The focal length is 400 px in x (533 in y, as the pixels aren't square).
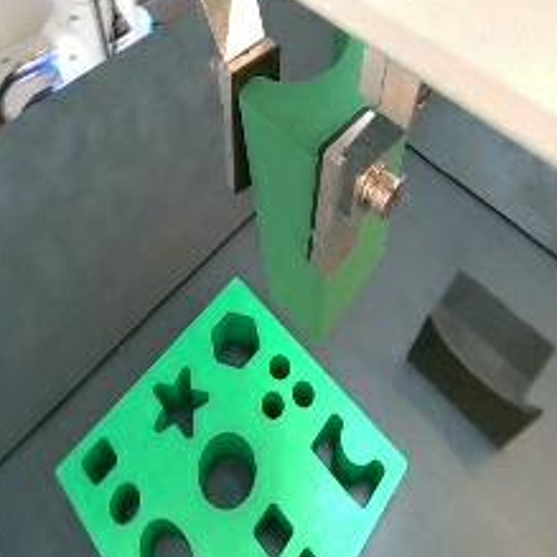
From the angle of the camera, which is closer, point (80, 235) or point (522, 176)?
point (80, 235)

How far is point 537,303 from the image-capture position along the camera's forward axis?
0.52 m

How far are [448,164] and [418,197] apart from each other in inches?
2.70

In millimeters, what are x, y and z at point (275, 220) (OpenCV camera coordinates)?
(-1, -18, 165)

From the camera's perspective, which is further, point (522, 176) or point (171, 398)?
point (522, 176)

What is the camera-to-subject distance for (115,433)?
1.193 feet

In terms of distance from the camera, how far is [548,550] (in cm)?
38.8

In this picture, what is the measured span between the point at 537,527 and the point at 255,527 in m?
0.28

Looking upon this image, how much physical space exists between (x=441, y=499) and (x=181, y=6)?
0.82 meters

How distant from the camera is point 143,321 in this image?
0.47 meters

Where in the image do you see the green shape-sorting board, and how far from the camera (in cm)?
(240, 461), 40.6 cm

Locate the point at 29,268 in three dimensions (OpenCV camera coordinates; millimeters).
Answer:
(-254, -8, 393)

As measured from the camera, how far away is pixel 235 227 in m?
0.54

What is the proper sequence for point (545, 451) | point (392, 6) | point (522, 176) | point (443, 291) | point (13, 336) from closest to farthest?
point (392, 6), point (13, 336), point (545, 451), point (443, 291), point (522, 176)

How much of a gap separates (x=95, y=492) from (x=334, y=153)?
1.087 feet

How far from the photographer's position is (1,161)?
1.222 feet

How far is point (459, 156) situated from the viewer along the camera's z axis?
0.60 metres

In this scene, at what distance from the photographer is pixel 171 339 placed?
0.47 metres
